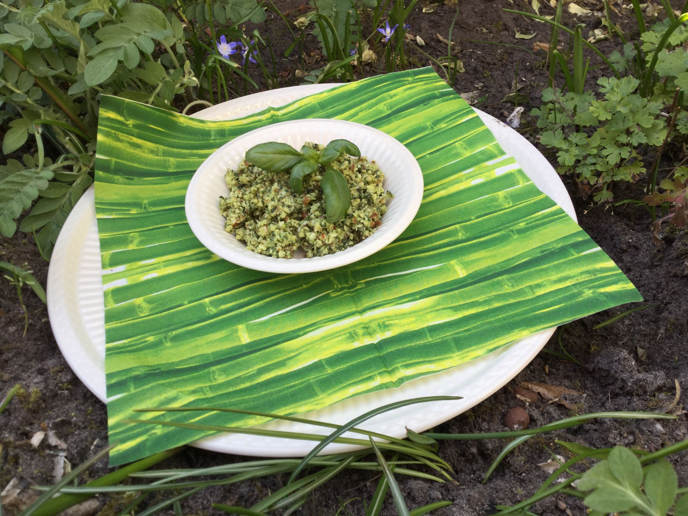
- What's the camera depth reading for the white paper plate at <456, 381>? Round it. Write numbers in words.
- forty-two centimetres
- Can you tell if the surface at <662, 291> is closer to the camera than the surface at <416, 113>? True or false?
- true
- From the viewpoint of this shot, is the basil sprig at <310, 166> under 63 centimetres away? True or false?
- true
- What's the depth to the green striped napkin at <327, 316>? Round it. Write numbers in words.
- forty-five centimetres
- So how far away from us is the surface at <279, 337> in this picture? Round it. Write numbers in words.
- forty-four centimetres
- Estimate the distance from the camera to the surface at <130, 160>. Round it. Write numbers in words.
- fifty-four centimetres
